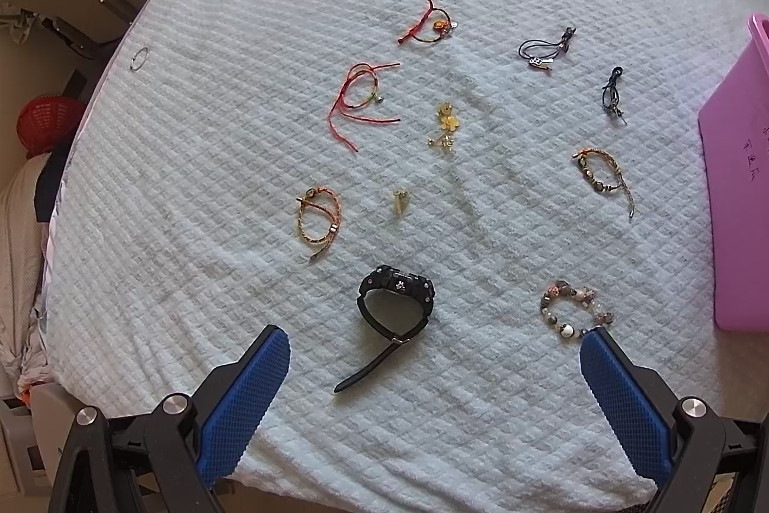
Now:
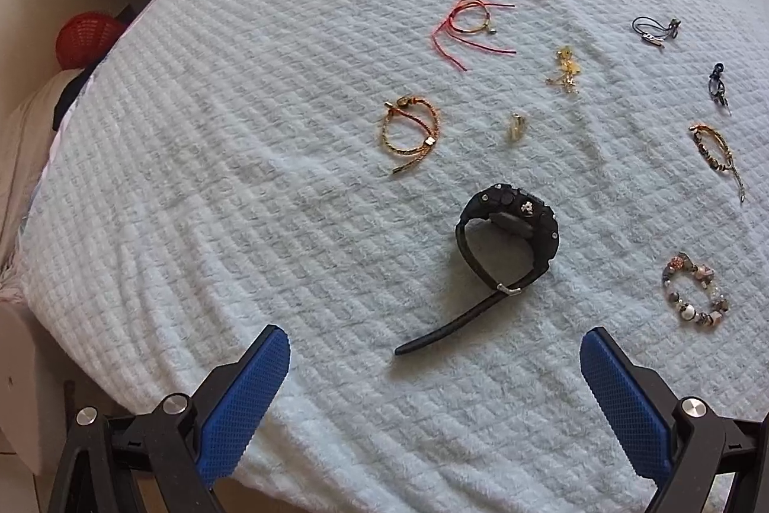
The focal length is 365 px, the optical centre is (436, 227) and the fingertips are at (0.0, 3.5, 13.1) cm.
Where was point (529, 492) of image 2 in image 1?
[446, 475]
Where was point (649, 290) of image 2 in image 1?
[527, 318]
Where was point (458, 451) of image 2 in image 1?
[390, 450]
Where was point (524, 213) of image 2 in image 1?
[399, 290]
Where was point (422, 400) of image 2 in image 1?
[359, 418]
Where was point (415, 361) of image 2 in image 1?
[351, 392]
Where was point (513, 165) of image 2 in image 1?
[401, 235]
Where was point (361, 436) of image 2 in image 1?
[325, 446]
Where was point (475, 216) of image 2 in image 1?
[370, 288]
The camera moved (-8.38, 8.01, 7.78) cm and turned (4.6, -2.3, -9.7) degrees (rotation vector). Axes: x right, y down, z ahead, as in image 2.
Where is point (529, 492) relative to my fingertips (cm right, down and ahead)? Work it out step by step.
In image 1: (446, 475)
Lens distortion: too large to triangulate
Estimated depth: about 19.5 cm
Right of the camera: about 6.4 cm
Down from the camera: about 18.1 cm
Offset = (right, down, depth) - fingertips = (6.4, 18.1, 19.5) - (0.0, 3.5, 13.1) = (6.4, 14.6, 6.4) cm
Between the fingers? no
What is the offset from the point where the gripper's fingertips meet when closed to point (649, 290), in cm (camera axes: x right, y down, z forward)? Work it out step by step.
In image 1: (527, 318)
Lens distortion: too large to triangulate
Estimated depth: about 24.6 cm
Right of the camera: about 16.6 cm
Down from the camera: about 4.9 cm
Offset = (right, down, depth) - fingertips = (16.6, 4.9, 24.6) - (0.0, 3.5, 13.1) = (16.6, 1.4, 11.5) cm
Between the fingers? no
